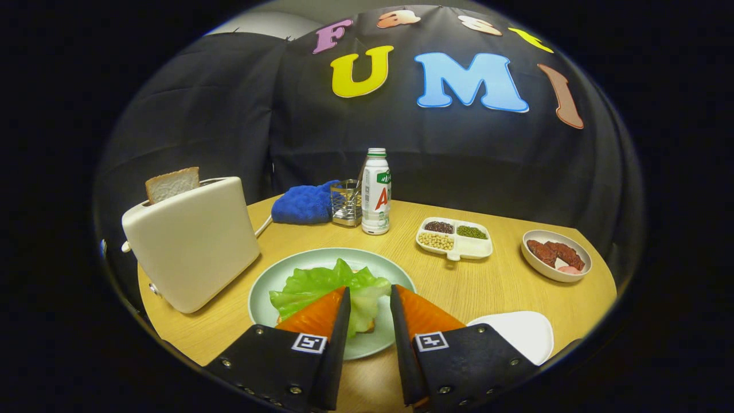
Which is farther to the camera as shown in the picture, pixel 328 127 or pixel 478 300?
pixel 328 127

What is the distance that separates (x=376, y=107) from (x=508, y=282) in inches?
27.33

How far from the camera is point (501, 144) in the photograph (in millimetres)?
418

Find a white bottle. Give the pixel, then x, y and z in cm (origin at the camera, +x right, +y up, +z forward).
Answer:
[376, 192], at (0.7, 4.9, 37.7)

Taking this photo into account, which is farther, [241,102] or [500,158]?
[241,102]

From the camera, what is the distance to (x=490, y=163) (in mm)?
458

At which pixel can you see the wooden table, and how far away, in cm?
[493,281], 23.8 cm

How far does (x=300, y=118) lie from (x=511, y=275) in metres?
0.998

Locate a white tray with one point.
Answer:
[524,332]

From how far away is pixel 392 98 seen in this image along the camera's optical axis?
1.748 ft

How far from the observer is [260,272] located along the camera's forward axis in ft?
0.817

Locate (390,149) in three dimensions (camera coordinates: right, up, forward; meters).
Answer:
(0.057, 0.246, 0.598)

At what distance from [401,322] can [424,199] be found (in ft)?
1.805

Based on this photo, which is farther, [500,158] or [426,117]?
[426,117]

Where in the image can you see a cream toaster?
(192, 244)

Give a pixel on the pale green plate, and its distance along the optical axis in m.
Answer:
(269,281), 0.202 m

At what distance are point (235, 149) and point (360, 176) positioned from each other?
78.1 centimetres

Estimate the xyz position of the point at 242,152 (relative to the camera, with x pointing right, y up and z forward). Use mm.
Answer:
(-689, 371, 762)

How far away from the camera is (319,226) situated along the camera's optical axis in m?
0.437

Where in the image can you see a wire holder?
(346, 202)

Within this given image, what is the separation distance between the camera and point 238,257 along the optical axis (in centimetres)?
22.7

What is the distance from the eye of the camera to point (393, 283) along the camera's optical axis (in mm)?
234

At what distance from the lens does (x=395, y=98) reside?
1.736 ft
